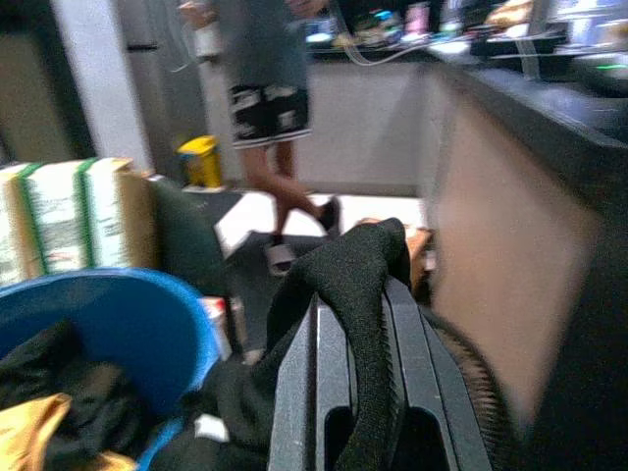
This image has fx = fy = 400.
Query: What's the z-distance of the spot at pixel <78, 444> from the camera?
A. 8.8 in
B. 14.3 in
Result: B
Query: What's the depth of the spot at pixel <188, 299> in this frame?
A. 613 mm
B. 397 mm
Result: B
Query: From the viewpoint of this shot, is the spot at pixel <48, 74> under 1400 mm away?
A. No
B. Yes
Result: B
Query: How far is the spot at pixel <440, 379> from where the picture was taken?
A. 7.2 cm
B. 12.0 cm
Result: A
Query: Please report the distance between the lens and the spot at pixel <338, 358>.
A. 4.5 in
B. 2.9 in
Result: B
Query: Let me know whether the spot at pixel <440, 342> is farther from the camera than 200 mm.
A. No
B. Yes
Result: A
